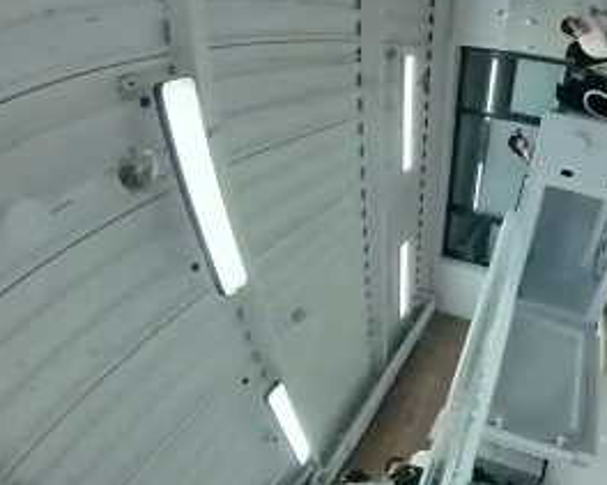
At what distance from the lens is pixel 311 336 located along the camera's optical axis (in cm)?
387.3

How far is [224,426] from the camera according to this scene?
9.783ft

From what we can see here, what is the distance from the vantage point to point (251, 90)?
259.0 cm

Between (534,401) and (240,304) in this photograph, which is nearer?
(534,401)

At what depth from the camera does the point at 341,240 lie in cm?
400.7

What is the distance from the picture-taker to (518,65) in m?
4.208

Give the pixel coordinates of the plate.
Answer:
(472, 378)

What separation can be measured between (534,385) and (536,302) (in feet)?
0.890

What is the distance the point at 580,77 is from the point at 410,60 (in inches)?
91.58

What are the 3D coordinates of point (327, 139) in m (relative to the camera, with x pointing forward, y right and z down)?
(3.401, 0.201, -0.988)

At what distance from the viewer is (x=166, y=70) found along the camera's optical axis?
205.0 cm

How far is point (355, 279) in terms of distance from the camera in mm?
4463

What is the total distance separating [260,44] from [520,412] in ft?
9.136

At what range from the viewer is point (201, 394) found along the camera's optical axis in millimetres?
2739

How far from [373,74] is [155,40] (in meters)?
2.296

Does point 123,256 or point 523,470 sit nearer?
point 123,256

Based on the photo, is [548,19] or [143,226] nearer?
[143,226]

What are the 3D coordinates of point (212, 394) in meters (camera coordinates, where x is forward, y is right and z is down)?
(2.845, -0.817, 1.226)
